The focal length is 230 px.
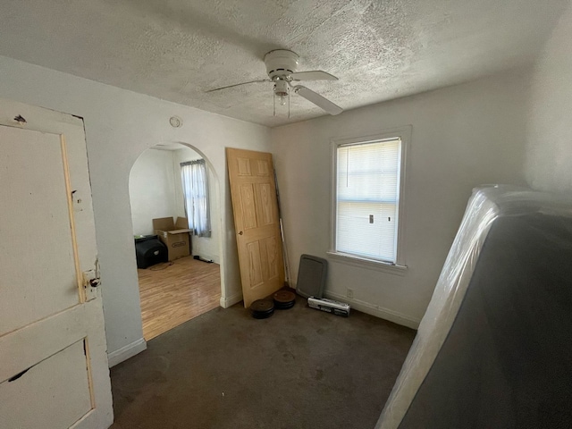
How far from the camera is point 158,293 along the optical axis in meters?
3.49

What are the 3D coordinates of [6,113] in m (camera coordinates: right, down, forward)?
(-1.35, -0.49, 1.11)

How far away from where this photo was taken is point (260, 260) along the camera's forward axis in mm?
3223

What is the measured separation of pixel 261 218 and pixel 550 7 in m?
2.90

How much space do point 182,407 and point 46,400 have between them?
2.61 ft

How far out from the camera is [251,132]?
127 inches

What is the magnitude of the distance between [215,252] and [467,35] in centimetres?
477

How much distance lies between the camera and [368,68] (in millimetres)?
1723

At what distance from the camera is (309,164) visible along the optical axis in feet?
10.2

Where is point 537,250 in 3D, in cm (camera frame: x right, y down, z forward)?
(40, 6, 37)

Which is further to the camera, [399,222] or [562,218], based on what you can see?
[399,222]

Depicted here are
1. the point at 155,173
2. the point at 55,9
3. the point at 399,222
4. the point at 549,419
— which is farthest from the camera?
the point at 155,173

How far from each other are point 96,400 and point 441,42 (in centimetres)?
315

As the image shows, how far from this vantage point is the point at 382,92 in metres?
2.20

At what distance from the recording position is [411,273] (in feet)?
8.09

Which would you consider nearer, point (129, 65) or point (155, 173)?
point (129, 65)

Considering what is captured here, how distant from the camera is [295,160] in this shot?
3.26 meters

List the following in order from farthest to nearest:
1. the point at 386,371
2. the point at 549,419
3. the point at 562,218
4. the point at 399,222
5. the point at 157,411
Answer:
the point at 399,222
the point at 386,371
the point at 157,411
the point at 562,218
the point at 549,419

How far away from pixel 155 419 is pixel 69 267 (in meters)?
1.19

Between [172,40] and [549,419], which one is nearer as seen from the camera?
[549,419]

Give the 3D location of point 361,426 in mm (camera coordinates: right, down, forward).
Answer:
(500, 1405, 1518)

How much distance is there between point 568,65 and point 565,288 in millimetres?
1541

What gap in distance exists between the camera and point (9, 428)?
114 cm
